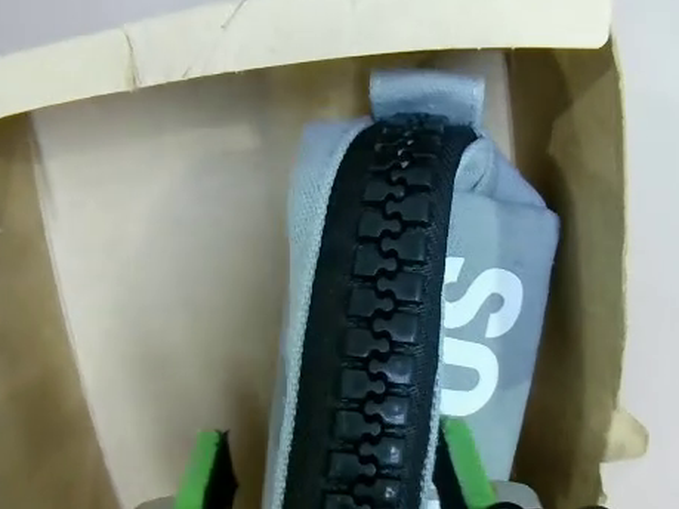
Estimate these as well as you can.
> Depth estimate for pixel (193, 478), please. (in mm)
Depth: 116 millimetres.
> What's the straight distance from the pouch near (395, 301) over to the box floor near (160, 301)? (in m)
I'd say 0.126 metres.
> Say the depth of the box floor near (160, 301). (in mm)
About 198 millimetres from the camera.
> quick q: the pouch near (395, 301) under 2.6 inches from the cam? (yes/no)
no
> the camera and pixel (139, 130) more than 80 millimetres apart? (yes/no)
yes
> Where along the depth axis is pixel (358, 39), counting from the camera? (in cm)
About 10.3 centimetres.
